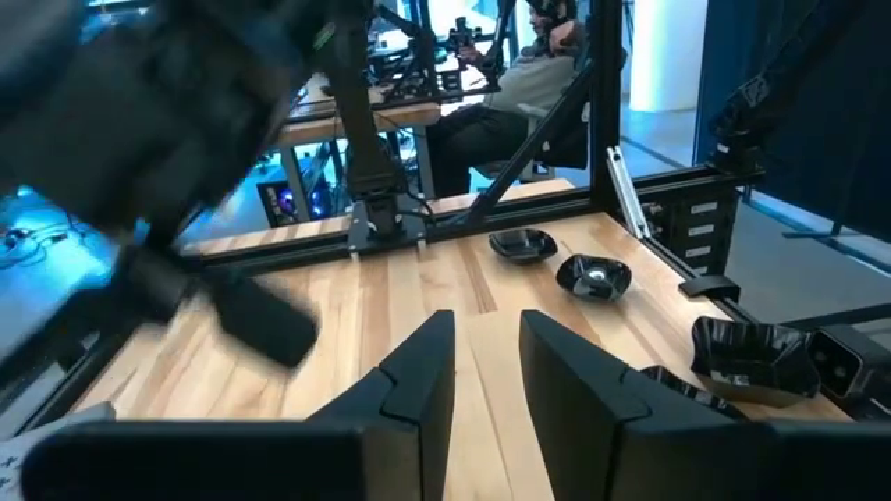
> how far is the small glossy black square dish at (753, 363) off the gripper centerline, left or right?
right 26.7cm
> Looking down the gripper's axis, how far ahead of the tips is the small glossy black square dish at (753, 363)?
25.3cm
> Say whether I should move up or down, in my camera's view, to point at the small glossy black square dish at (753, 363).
down
